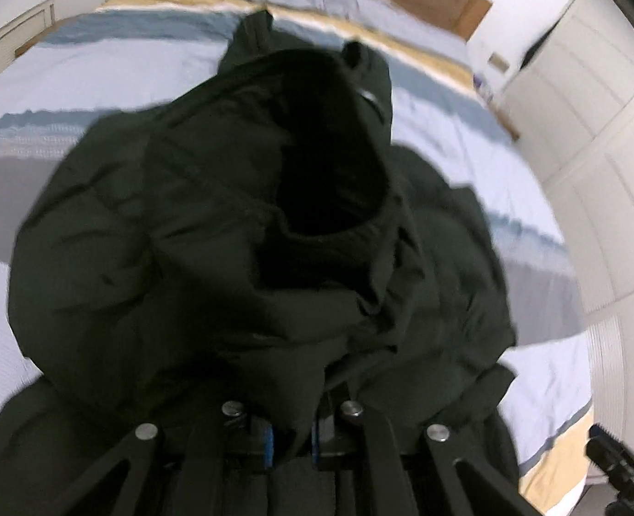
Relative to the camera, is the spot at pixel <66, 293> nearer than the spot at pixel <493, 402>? yes
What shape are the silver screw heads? Round.
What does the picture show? A dark padded jacket lies on a bed with striped bedding, with black gripper parts visible at the bottom edge.
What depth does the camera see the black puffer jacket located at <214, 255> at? 0.097 m
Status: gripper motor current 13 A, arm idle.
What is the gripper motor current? 13 A
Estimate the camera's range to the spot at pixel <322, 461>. 0.060 m
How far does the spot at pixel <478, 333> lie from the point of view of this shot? 0.223 m
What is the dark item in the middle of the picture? It is a dark padded jacket.
